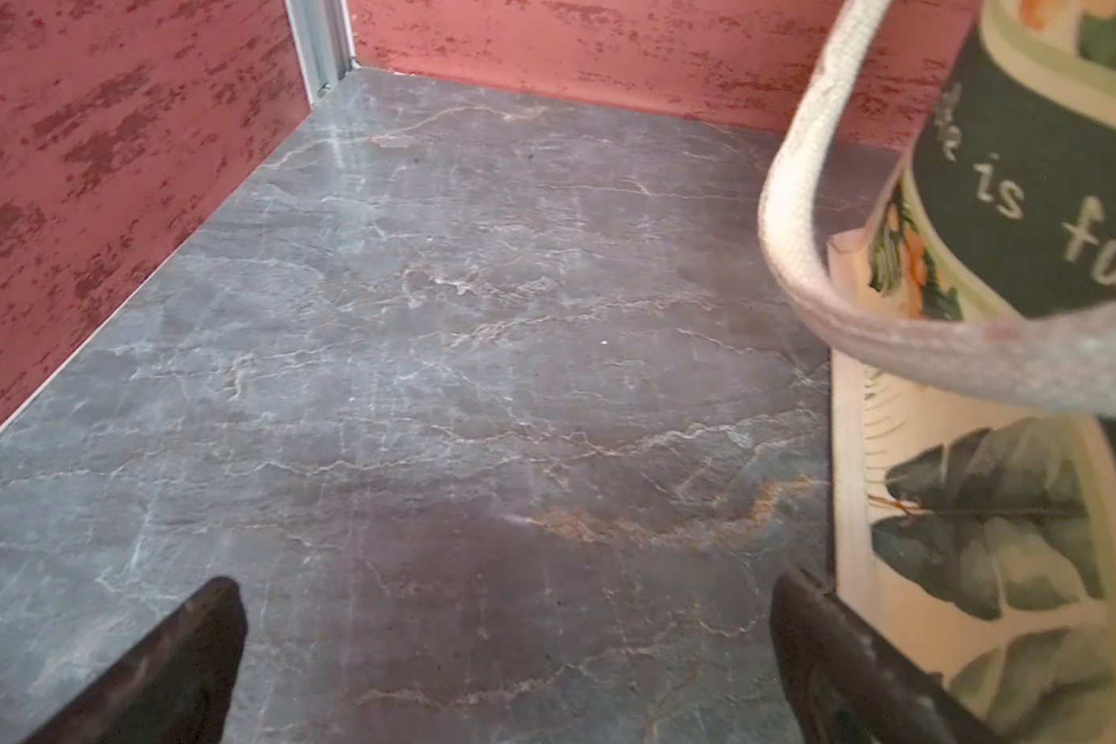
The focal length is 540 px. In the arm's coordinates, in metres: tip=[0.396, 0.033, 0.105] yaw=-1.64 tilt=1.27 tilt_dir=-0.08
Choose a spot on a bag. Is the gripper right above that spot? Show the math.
Bag: at (1115, 115)
Going straight down, the gripper lands at: (497, 715)
Offset right in the picture ~ 0.127 m
Offset up in the picture ~ 0.074 m
Picture right, in the arm's axes = (cos(yaw), sin(yaw)) = (cos(-1.64), sin(-1.64)) = (-0.069, -0.998)
Picture up, in the arm's axes = (-sin(yaw), cos(yaw)) = (0.998, -0.069)
Move = offset right * picture right + offset up * picture up = 0.127 * (-0.069, -0.998) + 0.074 * (0.998, -0.069) = (0.065, -0.132) m
New position = tip + move = (0.396, 0.033) + (0.065, -0.132) = (0.461, -0.099) m
Length of the move = sqrt(0.065**2 + (-0.132)**2) = 0.147 m
Lined up (within 0.02 m)? 0.147 >= 0.02, so no
